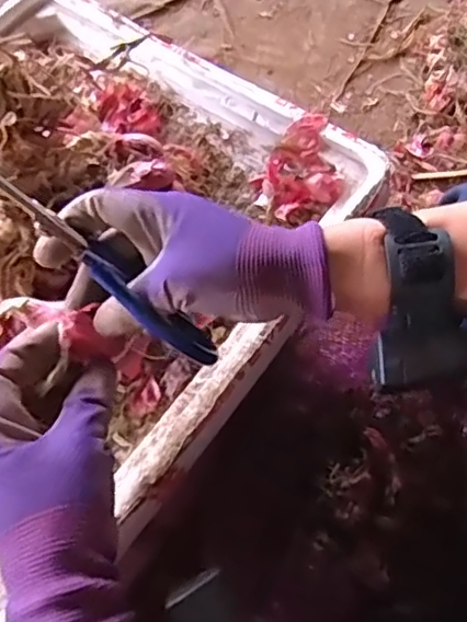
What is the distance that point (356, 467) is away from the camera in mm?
560

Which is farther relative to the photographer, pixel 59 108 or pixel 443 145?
pixel 443 145

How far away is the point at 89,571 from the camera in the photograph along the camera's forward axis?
30.5cm

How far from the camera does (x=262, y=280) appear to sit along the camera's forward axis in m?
0.32

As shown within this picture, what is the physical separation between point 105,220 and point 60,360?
7.9 centimetres

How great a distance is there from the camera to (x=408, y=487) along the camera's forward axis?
0.55m

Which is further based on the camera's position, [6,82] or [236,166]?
[236,166]

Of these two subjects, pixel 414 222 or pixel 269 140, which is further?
pixel 269 140

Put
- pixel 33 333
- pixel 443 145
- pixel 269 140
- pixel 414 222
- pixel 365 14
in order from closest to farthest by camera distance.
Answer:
pixel 414 222
pixel 33 333
pixel 269 140
pixel 443 145
pixel 365 14

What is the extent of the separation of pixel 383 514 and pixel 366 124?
25.25 inches

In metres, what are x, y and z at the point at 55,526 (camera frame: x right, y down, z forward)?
(-0.075, 0.093, 0.304)

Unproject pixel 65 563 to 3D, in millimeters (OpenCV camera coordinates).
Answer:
(-69, 107, 300)

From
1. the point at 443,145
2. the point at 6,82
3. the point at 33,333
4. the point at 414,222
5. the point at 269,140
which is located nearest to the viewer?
the point at 414,222

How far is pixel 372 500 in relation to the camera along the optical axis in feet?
1.80

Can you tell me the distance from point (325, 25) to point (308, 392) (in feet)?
2.53

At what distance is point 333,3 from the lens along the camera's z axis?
106.8 centimetres

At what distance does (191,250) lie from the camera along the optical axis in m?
0.32

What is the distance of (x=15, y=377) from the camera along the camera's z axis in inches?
13.70

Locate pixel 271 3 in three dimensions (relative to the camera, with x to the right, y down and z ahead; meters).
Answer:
(0.071, -0.570, 1.084)

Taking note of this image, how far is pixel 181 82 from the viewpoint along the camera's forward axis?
55.8 cm

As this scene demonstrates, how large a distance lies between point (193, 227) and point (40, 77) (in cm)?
18.2

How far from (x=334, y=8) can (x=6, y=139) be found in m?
0.86

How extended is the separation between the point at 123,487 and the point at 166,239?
0.17 m
